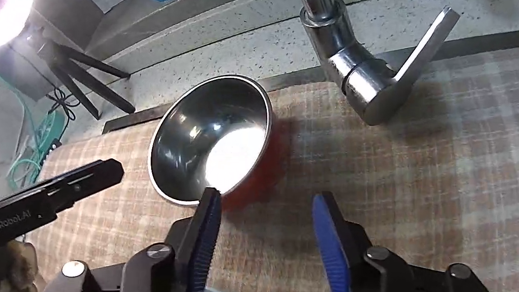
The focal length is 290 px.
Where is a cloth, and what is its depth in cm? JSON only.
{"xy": [505, 168], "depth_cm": 15.0}
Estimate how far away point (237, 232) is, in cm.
22.1
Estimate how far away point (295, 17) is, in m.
0.360
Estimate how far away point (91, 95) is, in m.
0.536
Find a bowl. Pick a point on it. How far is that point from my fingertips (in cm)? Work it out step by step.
Where the fingertips would meet: pixel (266, 203), depth: about 12.9 cm
Bowl: pixel (219, 137), depth: about 24.8 cm
Ahead = object depth - fingertip depth = 24.8 - 12.9 = 11.9 cm
Right of the fingertips: about -4.0 cm
Down from the fingertips: about -2.5 cm
Straight-line distance = sqrt(ahead^2 + right^2 + down^2) = sqrt(11.9^2 + (-4.0)^2 + (-2.5)^2) = 12.8 cm
